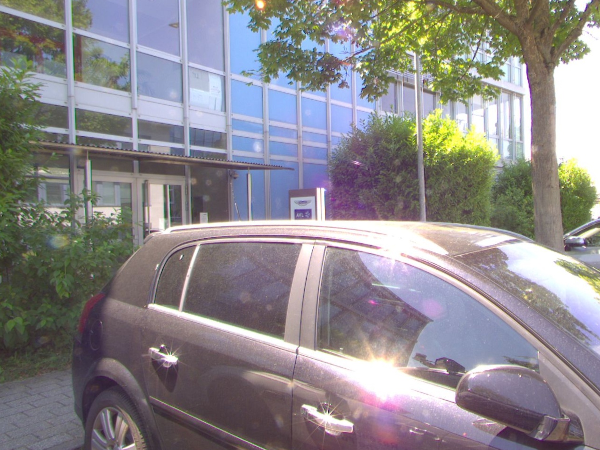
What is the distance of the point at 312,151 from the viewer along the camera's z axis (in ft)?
45.3

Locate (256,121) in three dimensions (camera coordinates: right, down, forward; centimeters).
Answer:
(-110, -263, 1245)

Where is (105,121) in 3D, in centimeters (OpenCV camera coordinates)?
(-414, -216, 1065)

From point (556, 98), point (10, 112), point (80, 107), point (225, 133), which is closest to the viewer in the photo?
point (556, 98)

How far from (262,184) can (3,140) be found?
7584mm

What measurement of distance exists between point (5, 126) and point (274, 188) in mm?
8157

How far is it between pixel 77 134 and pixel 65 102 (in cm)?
57

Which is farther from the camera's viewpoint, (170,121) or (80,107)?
(170,121)

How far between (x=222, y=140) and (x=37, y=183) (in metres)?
6.69

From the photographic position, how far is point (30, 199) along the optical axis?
16.5 feet

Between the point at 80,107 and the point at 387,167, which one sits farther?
the point at 387,167

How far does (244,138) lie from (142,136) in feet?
7.97

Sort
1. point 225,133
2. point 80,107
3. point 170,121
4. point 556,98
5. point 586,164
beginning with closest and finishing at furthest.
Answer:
1. point 556,98
2. point 80,107
3. point 170,121
4. point 225,133
5. point 586,164

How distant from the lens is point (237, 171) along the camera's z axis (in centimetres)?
1199

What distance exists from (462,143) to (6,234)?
351 inches

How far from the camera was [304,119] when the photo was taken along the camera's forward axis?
537 inches

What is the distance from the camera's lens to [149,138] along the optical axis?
12217mm

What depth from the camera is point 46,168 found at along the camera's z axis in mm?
5735

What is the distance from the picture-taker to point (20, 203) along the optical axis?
5449mm

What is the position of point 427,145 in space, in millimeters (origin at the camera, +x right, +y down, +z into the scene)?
(2986, -1788, 10553)

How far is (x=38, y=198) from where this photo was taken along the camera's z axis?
507 centimetres

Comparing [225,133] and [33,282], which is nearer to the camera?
[33,282]

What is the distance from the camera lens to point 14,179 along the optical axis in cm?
518
